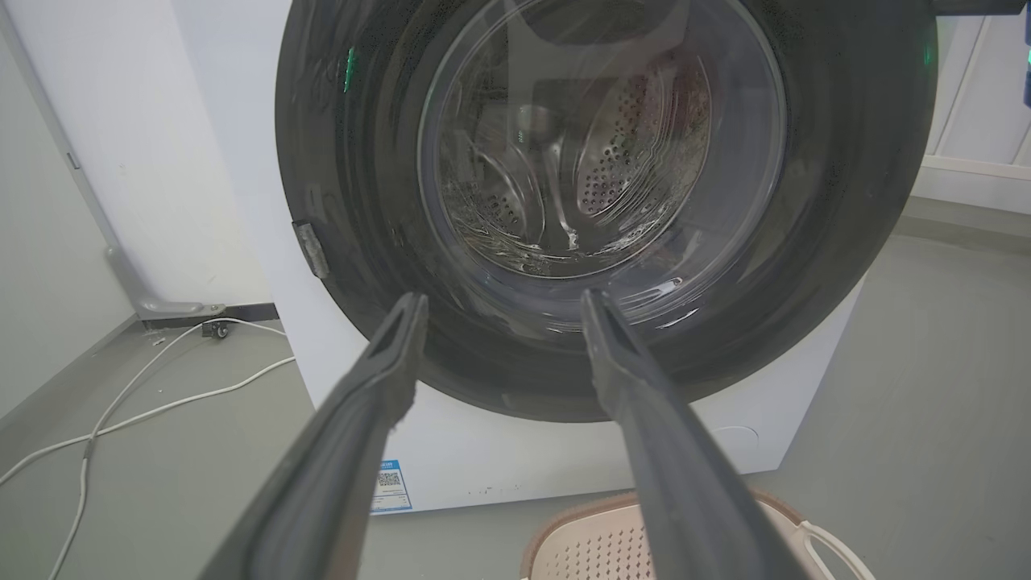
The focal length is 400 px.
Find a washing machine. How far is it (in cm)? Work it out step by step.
Position in the image: (499, 154)
Edges: (258, 256), (874, 256)
Size in pixels = 874 - 258 = 616 px
Physical size ≈ 53.8 cm
Distance = focal length * physical size / size in pixels = 400 * 53.8 / 616 = 34.9 cm
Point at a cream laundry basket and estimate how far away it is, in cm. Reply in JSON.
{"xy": [589, 546], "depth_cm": 43.6}
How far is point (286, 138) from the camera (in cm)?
27.3
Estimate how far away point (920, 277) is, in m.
1.018
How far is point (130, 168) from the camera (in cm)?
84.0
